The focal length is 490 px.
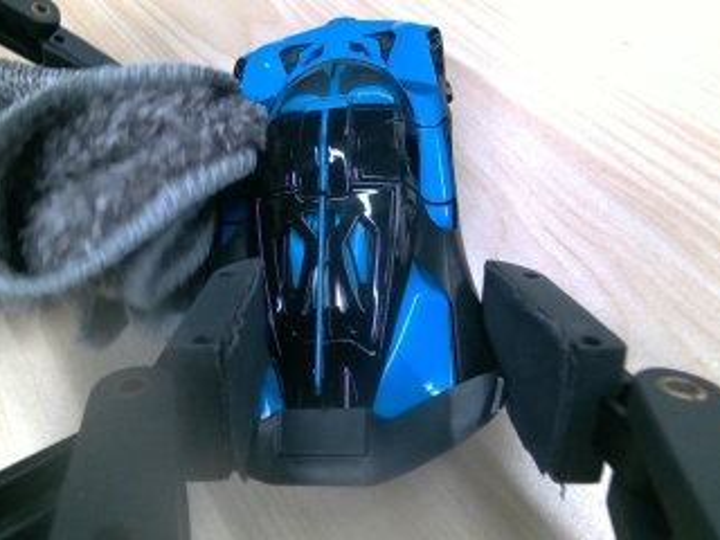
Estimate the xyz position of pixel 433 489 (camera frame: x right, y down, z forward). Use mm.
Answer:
(17, 50, 113)

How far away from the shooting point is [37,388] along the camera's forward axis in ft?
0.449

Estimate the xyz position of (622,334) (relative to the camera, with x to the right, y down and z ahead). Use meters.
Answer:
(0.065, 0.016, 0.125)

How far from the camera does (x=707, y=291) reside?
0.420 ft

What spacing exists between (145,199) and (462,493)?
96 millimetres

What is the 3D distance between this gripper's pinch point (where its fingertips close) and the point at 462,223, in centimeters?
4.8

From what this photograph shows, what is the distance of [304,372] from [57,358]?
9.9cm

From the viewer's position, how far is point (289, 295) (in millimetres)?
91

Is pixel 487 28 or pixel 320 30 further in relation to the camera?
pixel 487 28

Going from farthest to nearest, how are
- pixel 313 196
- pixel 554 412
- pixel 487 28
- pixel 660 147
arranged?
pixel 487 28 > pixel 660 147 > pixel 313 196 > pixel 554 412

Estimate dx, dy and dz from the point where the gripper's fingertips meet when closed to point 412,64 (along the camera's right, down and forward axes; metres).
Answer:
(0.012, -0.063, 0.022)

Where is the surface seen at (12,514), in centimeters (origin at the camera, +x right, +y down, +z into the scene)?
(-4.1, 2.9, 5.5)

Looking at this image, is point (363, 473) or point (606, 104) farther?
point (606, 104)

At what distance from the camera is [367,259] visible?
92 millimetres

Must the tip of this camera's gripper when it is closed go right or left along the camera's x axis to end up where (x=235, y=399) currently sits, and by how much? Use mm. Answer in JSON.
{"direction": "left", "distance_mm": 20}

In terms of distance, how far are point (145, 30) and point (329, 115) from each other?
0.515 feet

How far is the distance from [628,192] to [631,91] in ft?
0.132

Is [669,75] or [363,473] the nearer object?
[363,473]

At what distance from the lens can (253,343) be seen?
80 mm

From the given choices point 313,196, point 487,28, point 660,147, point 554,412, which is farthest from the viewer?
point 487,28

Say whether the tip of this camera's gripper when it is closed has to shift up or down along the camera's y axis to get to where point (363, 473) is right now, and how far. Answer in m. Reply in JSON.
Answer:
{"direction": "down", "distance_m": 0.025}

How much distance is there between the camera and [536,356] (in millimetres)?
77

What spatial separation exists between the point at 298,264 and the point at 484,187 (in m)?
0.080

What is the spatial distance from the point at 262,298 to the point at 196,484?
63 mm

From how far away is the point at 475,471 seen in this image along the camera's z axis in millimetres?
114

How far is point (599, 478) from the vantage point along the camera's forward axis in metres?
0.073

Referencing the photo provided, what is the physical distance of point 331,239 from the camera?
0.093 m
